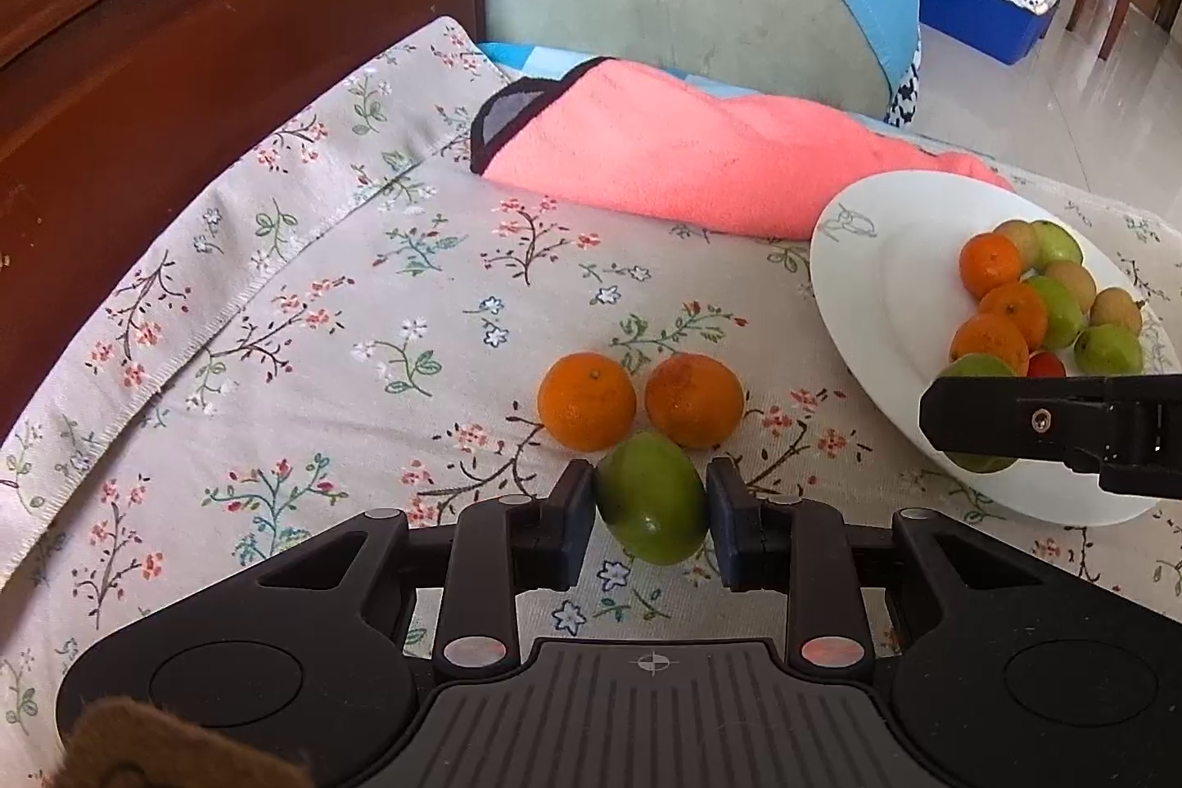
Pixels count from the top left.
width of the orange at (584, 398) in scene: 31 millimeters
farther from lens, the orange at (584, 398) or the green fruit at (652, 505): The orange
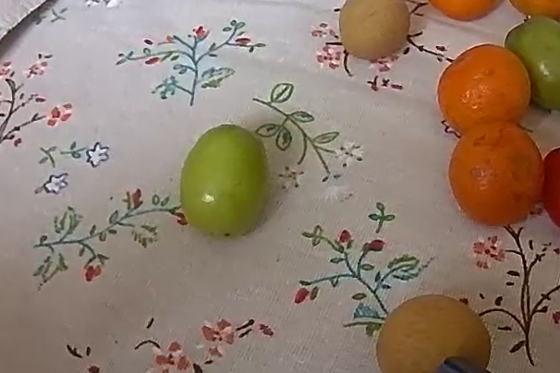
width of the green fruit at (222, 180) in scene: 27 millimeters
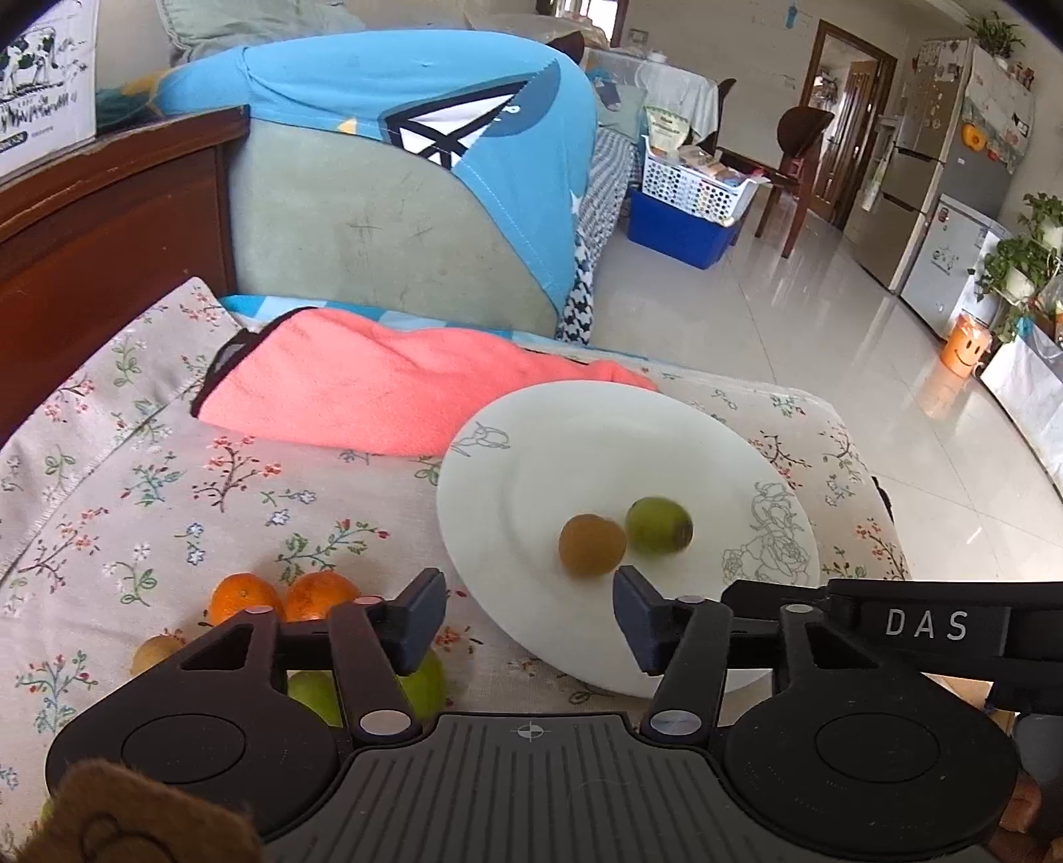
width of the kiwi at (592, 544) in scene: 31 millimeters
